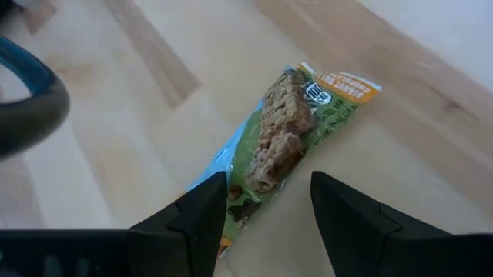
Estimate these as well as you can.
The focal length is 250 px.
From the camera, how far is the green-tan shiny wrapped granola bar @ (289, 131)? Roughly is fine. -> The camera is 10 cm from the green-tan shiny wrapped granola bar @ (289, 131).
